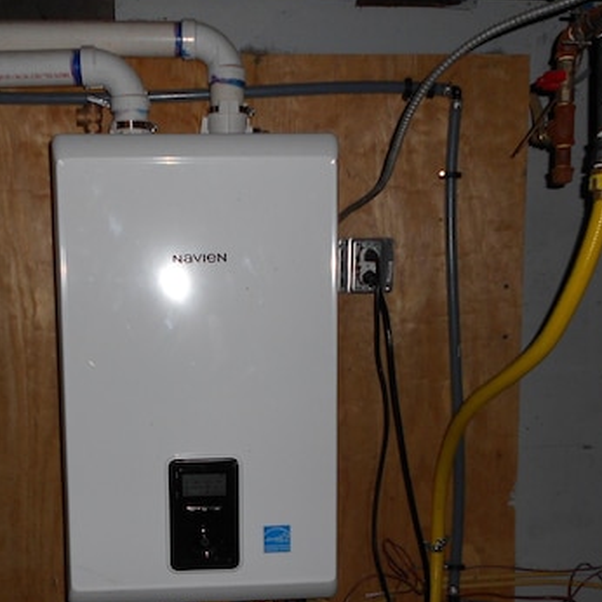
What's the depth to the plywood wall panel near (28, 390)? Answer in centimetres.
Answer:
130.8
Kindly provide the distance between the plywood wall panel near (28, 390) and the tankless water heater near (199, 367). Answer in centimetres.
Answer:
40.0
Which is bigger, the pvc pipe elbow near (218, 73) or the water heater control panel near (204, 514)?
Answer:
pvc pipe elbow
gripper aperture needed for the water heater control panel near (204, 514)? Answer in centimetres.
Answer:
10.0
